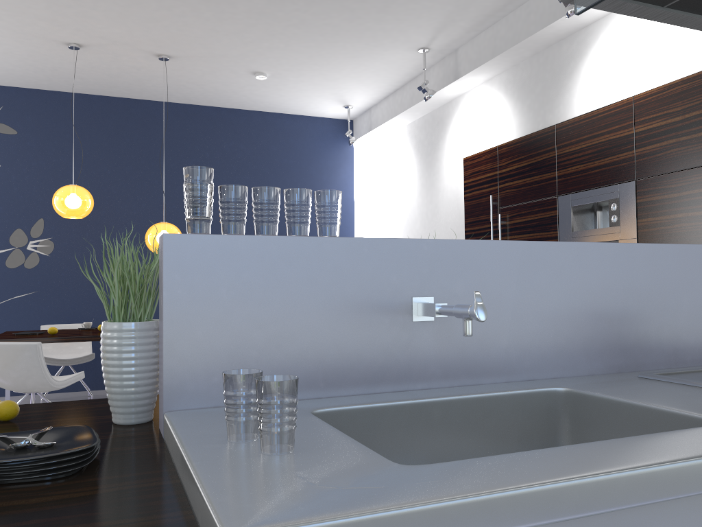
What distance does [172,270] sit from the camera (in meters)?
1.35

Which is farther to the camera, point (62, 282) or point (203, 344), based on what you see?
point (62, 282)

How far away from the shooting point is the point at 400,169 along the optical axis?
25.6ft

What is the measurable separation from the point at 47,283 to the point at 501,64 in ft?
17.9

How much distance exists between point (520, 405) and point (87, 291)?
260 inches

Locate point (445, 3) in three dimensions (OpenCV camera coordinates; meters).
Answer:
(0.78, -2.14, 5.02)

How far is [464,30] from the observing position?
5.55 m

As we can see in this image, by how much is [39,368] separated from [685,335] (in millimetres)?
4217

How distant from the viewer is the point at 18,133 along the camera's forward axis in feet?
22.7

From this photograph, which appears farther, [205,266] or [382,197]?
[382,197]

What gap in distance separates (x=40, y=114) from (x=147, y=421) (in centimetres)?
669

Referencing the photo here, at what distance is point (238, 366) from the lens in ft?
4.58

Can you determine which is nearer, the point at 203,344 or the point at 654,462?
the point at 654,462

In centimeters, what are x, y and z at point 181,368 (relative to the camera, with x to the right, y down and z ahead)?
(-38, 23, 135)

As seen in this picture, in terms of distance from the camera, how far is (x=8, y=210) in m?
6.86

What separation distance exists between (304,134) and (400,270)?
6.93m

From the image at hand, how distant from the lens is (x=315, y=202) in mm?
1534

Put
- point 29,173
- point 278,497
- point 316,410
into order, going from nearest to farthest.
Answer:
point 278,497, point 316,410, point 29,173

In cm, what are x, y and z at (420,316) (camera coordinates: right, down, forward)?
(18, 14, 158)

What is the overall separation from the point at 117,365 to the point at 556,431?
1.11m

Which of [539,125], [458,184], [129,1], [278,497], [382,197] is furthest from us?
[382,197]

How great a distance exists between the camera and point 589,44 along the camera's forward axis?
4.76m

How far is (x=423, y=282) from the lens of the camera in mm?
1586
